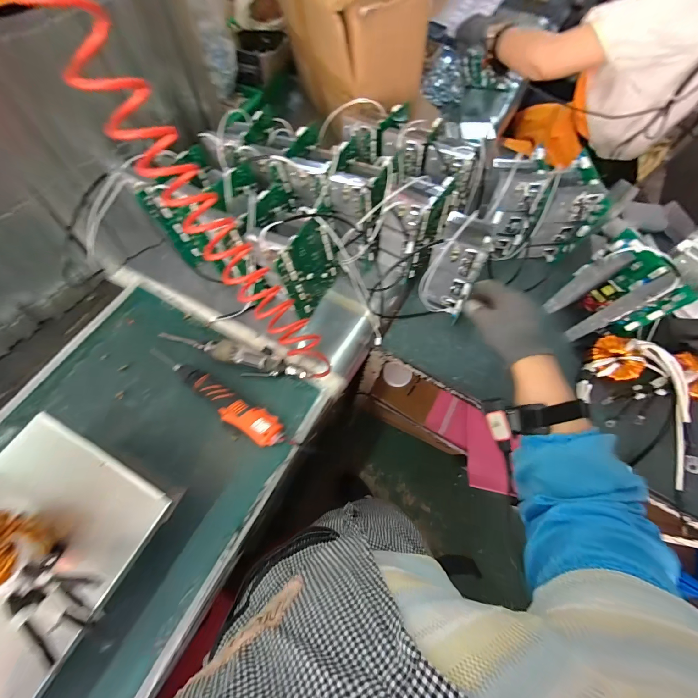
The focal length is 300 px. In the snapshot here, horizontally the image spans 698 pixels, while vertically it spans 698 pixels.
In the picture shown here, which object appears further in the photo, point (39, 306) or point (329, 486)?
point (329, 486)

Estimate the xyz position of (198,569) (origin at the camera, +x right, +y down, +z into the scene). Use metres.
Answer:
(-0.232, 0.341, 0.465)

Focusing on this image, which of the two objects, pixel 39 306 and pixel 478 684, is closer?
pixel 478 684

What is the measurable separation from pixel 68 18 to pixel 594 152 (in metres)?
1.283

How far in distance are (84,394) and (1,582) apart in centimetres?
33.3

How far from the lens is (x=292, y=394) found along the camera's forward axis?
0.584 m

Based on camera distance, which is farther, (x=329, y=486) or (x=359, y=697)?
(x=329, y=486)

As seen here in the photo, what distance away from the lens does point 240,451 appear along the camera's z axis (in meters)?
0.534

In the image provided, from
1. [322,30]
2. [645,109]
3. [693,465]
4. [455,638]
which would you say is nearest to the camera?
[455,638]

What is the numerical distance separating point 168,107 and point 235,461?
677mm

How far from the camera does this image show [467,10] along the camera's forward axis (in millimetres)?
1100

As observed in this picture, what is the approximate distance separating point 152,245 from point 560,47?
3.627 feet

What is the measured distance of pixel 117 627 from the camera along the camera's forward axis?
43.9cm

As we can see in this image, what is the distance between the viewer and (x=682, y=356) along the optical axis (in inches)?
24.16

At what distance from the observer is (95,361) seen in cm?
58.6

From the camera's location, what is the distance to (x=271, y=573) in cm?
37.0

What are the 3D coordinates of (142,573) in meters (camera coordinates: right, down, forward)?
(-0.323, 0.350, 0.469)

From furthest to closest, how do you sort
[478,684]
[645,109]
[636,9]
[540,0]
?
[540,0], [645,109], [636,9], [478,684]

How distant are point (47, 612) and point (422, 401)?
0.896m

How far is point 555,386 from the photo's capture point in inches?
14.10

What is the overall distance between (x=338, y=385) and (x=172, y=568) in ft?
1.281

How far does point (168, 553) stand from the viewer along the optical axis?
48.3 centimetres

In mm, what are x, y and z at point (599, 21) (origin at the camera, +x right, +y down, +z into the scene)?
(605, -792, 726)
